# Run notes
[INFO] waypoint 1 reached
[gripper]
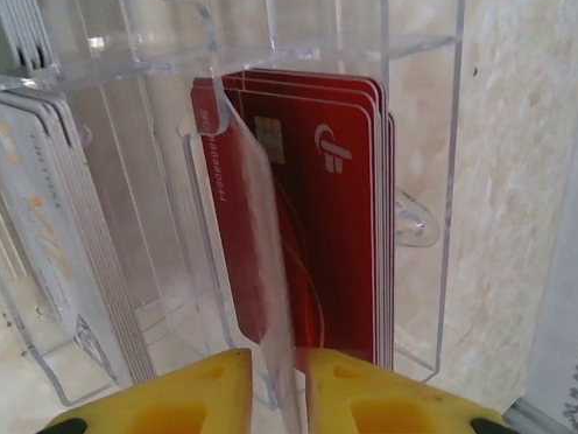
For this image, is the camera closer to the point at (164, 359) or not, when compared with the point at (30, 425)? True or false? False
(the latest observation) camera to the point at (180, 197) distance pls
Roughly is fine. 17 cm
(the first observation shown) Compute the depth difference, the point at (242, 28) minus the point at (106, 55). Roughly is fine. 3 cm
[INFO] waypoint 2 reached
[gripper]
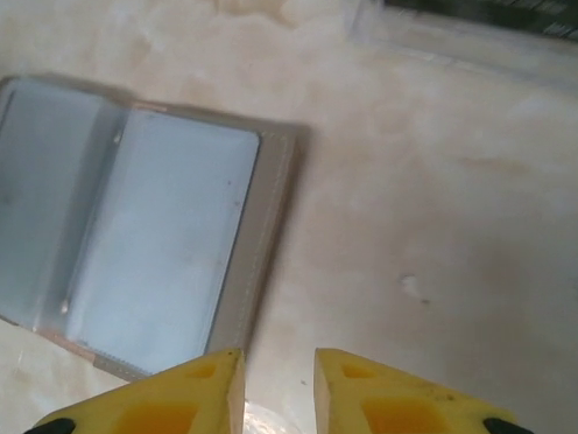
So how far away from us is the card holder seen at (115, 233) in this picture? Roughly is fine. 17 cm
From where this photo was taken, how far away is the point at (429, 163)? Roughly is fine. 15 cm
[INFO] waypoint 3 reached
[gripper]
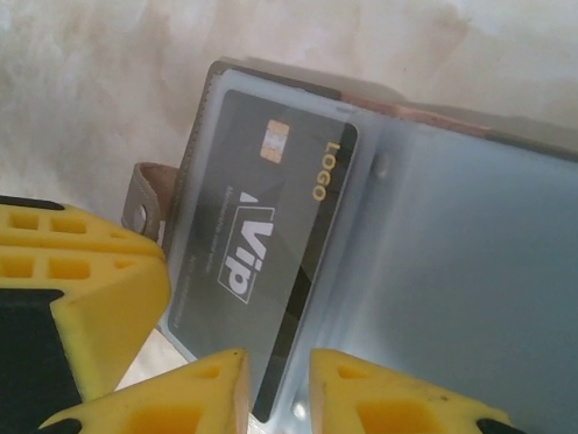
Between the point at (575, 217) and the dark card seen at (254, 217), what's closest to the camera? The point at (575, 217)
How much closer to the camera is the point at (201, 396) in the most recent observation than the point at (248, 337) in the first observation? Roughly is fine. 8 cm
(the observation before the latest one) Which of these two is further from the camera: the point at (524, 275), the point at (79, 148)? The point at (79, 148)
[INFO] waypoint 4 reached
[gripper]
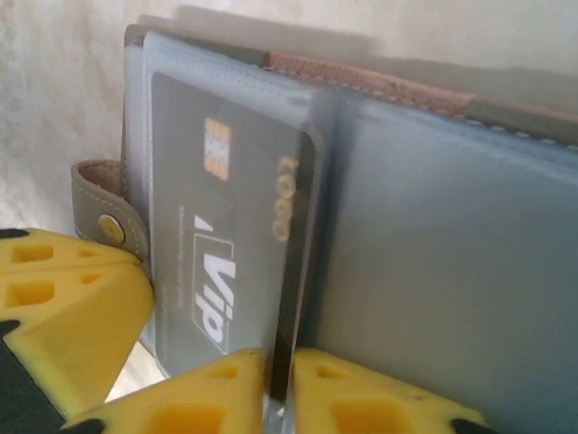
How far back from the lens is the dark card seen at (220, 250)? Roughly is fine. 10 cm
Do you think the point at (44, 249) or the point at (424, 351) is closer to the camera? The point at (424, 351)
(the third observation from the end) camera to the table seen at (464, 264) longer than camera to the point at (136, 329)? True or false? False
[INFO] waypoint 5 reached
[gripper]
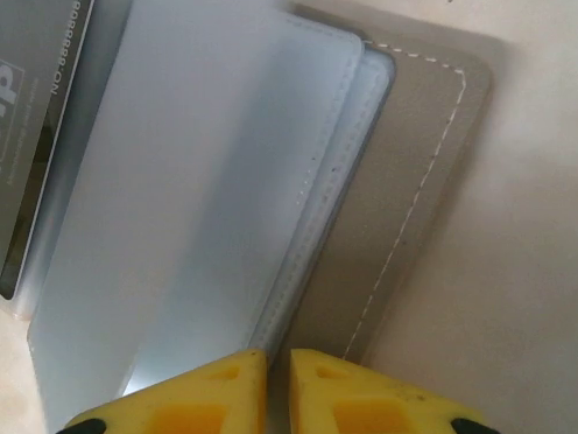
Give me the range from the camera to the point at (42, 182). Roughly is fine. 11 cm
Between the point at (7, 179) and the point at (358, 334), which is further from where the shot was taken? The point at (7, 179)
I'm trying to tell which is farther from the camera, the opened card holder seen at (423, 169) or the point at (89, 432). The opened card holder seen at (423, 169)
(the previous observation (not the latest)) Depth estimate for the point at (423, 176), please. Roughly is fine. 6 cm
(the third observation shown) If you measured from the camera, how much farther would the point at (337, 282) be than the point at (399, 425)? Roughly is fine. 4 cm
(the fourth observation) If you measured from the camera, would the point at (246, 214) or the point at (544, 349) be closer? The point at (544, 349)
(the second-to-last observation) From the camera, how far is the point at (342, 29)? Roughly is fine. 8 cm
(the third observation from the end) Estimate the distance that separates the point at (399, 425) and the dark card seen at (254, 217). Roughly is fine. 7 cm
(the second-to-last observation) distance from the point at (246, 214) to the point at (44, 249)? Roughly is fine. 7 cm
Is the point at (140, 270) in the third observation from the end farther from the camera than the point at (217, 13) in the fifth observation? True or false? True
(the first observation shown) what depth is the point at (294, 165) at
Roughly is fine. 10 cm
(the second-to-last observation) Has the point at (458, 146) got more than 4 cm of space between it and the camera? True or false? True
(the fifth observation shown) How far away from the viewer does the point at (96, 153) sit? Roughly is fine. 10 cm
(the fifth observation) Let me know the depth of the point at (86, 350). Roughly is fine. 10 cm
